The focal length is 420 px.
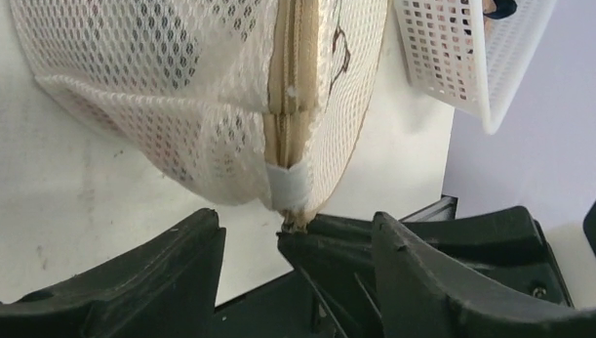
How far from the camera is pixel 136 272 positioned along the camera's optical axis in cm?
8.9

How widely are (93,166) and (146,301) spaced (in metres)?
0.174

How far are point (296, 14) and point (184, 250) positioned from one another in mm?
74

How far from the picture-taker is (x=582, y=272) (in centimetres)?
19.1

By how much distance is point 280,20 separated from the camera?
125 mm

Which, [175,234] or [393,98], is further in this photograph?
[393,98]

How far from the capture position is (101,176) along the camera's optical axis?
0.239m

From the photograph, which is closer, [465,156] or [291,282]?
[291,282]

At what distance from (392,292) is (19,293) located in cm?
20.3

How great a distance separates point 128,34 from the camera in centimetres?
15.1

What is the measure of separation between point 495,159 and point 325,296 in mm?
579

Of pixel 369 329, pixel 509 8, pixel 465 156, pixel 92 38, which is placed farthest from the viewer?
pixel 465 156

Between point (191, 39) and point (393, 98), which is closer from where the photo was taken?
point (191, 39)

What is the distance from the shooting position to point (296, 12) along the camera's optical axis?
0.125 metres

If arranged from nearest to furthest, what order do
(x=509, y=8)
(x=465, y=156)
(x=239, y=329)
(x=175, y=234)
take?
(x=175, y=234), (x=239, y=329), (x=509, y=8), (x=465, y=156)

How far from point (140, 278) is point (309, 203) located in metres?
0.095

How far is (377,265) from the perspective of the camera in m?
0.131

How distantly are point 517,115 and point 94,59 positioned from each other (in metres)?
0.653

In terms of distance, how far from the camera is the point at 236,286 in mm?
346

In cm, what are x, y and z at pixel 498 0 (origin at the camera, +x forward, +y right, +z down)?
(49.0, 23.8, -19.9)

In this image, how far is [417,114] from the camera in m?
0.551

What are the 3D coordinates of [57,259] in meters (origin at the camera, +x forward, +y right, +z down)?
(0.229, -0.130, 0.049)

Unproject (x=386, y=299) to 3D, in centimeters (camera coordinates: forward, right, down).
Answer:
(11.5, 2.4, 3.6)
